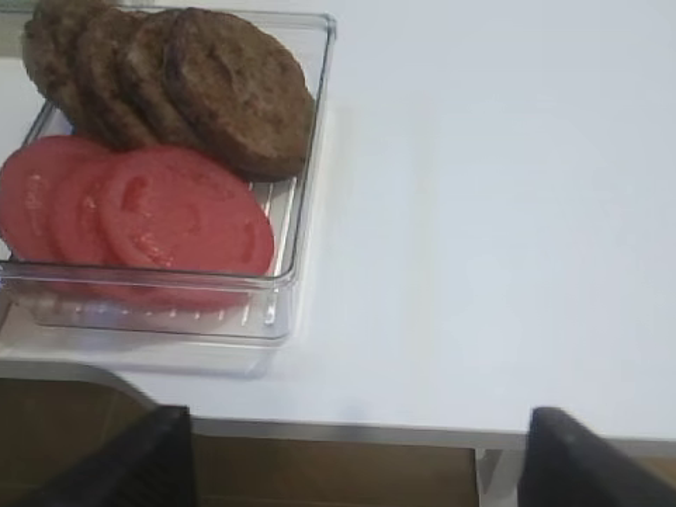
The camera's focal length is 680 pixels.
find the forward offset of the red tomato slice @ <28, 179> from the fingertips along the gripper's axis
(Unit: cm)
19.0 centimetres

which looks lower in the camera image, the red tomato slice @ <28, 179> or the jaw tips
The jaw tips

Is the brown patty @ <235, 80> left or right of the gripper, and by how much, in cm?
6.1 centimetres left

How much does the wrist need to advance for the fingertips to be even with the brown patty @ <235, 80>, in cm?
25.9 centimetres

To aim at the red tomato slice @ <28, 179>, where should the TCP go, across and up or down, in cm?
14.0 centimetres left, then 1.4 centimetres up

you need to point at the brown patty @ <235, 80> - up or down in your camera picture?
Up

